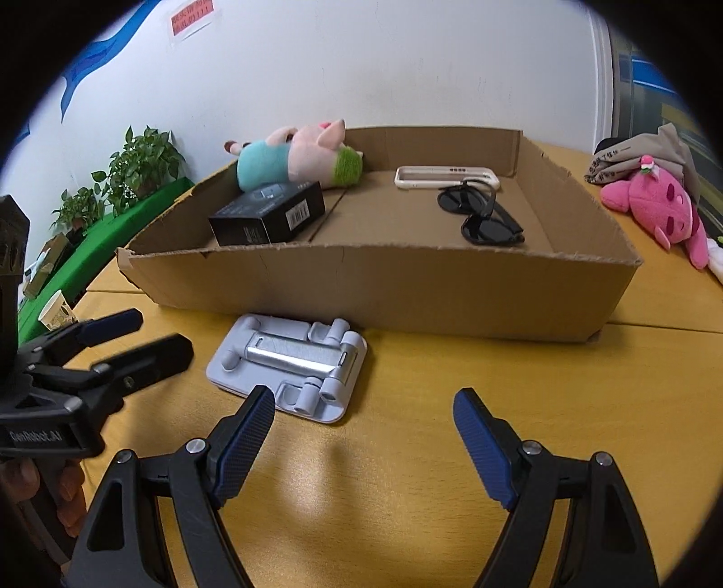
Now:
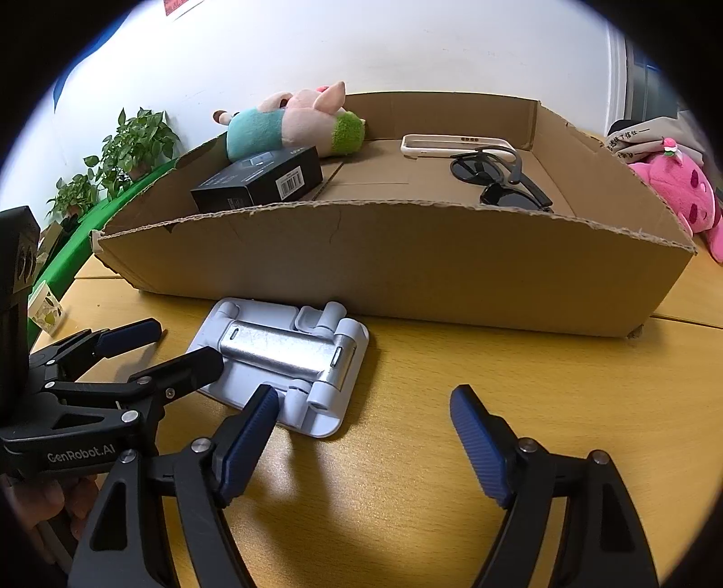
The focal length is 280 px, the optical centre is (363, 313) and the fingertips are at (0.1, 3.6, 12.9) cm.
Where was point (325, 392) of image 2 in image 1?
[333, 386]
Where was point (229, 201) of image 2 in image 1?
[245, 230]
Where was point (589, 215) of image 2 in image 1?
[557, 236]
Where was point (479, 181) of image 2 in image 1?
[462, 211]
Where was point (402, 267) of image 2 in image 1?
[392, 290]
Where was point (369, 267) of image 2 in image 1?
[367, 291]
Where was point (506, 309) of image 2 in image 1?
[475, 320]
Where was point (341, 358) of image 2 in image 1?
[346, 360]
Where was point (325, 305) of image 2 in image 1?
[332, 321]
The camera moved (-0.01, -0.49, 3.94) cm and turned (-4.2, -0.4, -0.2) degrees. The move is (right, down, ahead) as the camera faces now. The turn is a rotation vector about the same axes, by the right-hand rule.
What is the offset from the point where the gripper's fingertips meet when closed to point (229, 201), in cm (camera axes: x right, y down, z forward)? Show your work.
Same point in image 1: (245, 230)
Lens distortion: too large to triangulate
Depth: about 21.1 cm
Right of the camera: about -11.7 cm
Down from the camera: about -9.8 cm
Offset = (right, down, depth) - fingertips = (-11.7, -9.8, 21.1) - (0.1, 3.6, 12.9) = (-11.8, -13.4, 8.2) cm
Is that point where the fingertips would close? no
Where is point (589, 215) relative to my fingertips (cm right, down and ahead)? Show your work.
Same point in image 1: (557, 236)
Lens distortion: too large to triangulate
Depth: about 16.4 cm
Right of the camera: about 18.9 cm
Down from the camera: about -8.2 cm
Offset = (right, down, depth) - fingertips = (18.9, -8.2, 16.4) - (0.1, 3.6, 12.9) = (18.8, -11.8, 3.5) cm
Is that point where the fingertips would close? no
